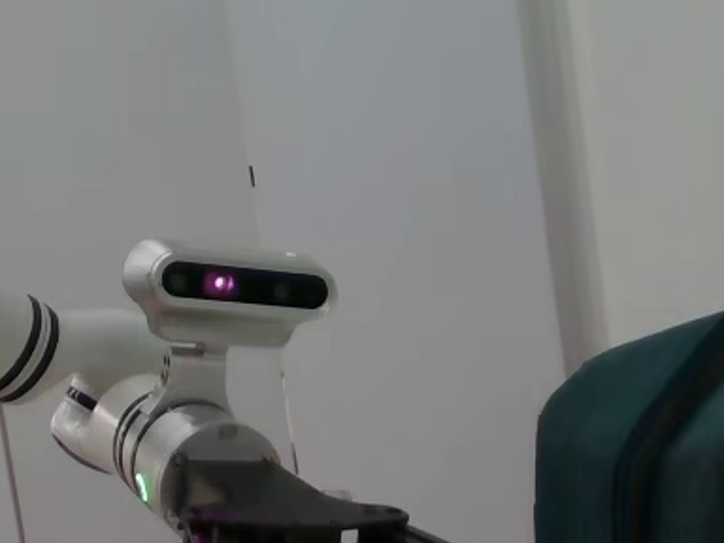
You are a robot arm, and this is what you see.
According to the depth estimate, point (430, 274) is 5.1 feet from the camera.
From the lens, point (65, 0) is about 5.1 feet away.
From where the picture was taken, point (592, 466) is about 1.3 feet away.
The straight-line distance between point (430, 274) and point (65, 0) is 2.0 feet.
